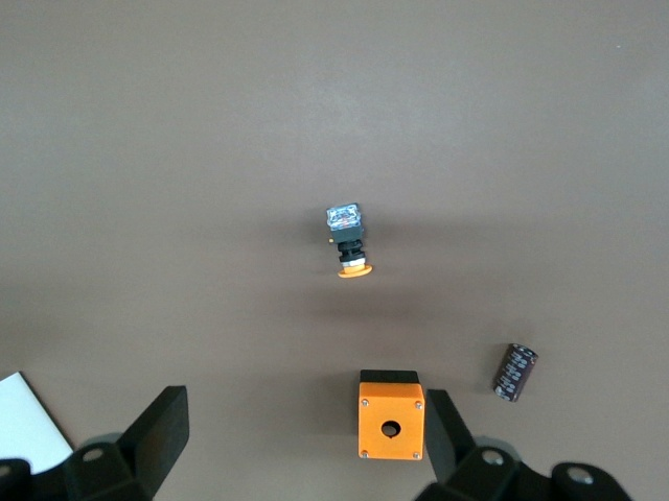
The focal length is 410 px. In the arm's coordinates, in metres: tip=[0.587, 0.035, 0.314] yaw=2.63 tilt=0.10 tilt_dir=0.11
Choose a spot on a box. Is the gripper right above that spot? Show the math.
Box: at (391, 421)
Where the gripper would land: (345, 260)
Gap right in the picture ≈ 0.050 m
Gap up in the picture ≈ -0.182 m
Picture right, in the arm's axes = (cos(yaw), sin(yaw)) = (cos(2.63), sin(2.63)) = (-0.872, 0.490)
Picture up, in the arm's axes = (-sin(yaw), cos(yaw)) = (-0.490, -0.872)
Move = gap right · picture right + gap up · picture up = 0.050 · (-0.872, 0.490) + (-0.182) · (-0.490, -0.872) = (0.046, 0.183) m
Target = tip + move = (0.587, 0.035) + (0.046, 0.183) = (0.633, 0.218) m
Length of the move = √(0.046² + 0.183²) = 0.189 m
Lined up (within 0.02 m)? 0.189 ≥ 0.02, so no
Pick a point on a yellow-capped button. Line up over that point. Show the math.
Yellow-capped button: at (348, 245)
Where the gripper would land: (345, 260)
Gap right in the picture ≈ 0.002 m
Gap up in the picture ≈ 0.016 m
Picture right, in the arm's axes = (cos(yaw), sin(yaw)) = (cos(2.63), sin(2.63)) = (-0.872, 0.490)
Picture up, in the arm's axes = (-sin(yaw), cos(yaw)) = (-0.490, -0.872)
Move = gap right · picture right + gap up · picture up = 0.002 · (-0.872, 0.490) + 0.016 · (-0.490, -0.872) = (-0.010, -0.013) m
Target = tip + move = (0.587, 0.035) + (-0.010, -0.013) = (0.577, 0.022) m
Length of the move = √((-0.010)² + (-0.013)²) = 0.016 m
Already lined up (within 0.02 m)? 0.016 < 0.02, so yes
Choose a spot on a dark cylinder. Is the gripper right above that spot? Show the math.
Dark cylinder: at (515, 372)
Where the gripper would land: (345, 260)
Gap right in the picture ≈ 0.194 m
Gap up in the picture ≈ -0.134 m
Picture right, in the arm's axes = (cos(yaw), sin(yaw)) = (cos(2.63), sin(2.63)) = (-0.872, 0.490)
Picture up, in the arm's axes = (-sin(yaw), cos(yaw)) = (-0.490, -0.872)
Move = gap right · picture right + gap up · picture up = 0.194 · (-0.872, 0.490) + (-0.134) · (-0.490, -0.872) = (-0.104, 0.212) m
Target = tip + move = (0.587, 0.035) + (-0.104, 0.212) = (0.483, 0.247) m
Length of the move = √((-0.104)² + 0.212²) = 0.236 m
Lined up (within 0.02 m)? 0.236 ≥ 0.02, so no
